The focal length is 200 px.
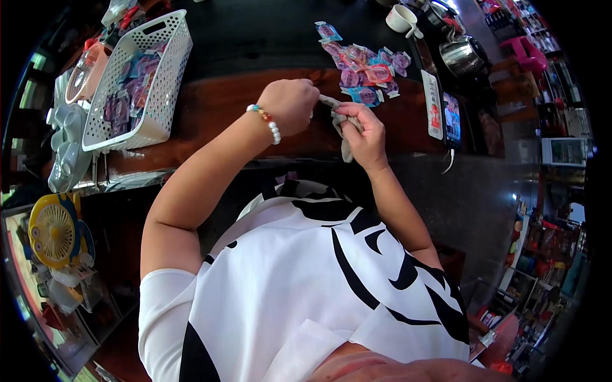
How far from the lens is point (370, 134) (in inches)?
11.75

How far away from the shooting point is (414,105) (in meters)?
0.366

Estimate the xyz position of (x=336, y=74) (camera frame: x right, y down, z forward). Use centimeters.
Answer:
(7.7, -25.4, 35.1)

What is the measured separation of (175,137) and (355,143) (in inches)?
13.73

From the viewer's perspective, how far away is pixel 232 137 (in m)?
0.225

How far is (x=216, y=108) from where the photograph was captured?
13.33 inches

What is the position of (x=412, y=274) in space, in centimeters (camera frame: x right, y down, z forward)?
(14.1, 9.9, 19.9)

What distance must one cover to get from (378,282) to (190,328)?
199mm

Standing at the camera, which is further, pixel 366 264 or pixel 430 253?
pixel 430 253

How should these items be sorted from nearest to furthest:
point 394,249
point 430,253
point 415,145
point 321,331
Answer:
point 321,331 < point 394,249 < point 430,253 < point 415,145

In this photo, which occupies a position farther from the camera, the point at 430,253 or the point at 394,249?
the point at 430,253

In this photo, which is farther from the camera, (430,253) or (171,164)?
(171,164)

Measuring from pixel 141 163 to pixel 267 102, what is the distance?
0.312 m

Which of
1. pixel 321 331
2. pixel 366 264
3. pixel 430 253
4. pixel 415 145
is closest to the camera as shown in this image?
pixel 321 331

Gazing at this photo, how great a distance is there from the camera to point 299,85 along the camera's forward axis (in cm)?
24.7

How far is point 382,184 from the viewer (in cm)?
32.8

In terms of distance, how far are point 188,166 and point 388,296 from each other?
0.281 meters

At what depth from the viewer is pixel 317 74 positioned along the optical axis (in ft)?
1.141

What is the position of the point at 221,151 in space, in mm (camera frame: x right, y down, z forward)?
(-96, -54, 222)

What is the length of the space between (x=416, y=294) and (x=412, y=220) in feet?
0.583

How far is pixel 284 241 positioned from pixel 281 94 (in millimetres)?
191

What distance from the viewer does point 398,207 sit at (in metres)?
0.325

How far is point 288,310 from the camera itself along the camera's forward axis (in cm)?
16.7
